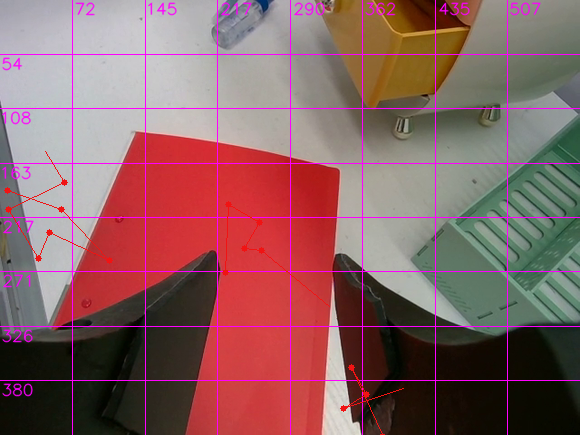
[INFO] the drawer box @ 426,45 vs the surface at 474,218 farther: the surface at 474,218
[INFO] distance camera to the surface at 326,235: 0.381 m
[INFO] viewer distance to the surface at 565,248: 0.312 m
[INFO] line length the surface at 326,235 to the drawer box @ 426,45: 0.198 m
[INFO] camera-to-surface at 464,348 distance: 0.043 m
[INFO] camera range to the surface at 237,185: 0.396 m
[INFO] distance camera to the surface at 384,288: 0.106 m
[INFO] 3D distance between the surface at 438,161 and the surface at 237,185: 0.249 m
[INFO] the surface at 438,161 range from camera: 0.440 m
